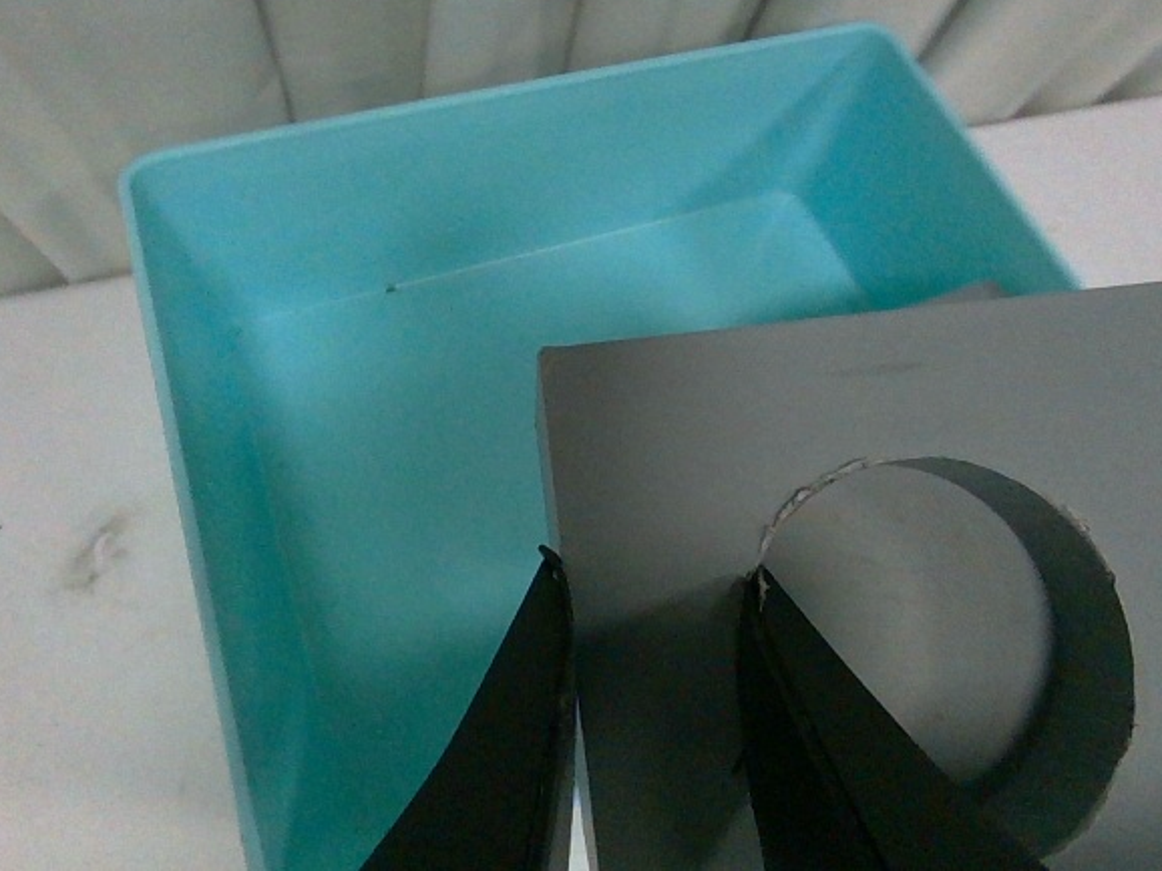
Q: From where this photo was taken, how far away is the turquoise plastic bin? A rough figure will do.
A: 36 centimeters
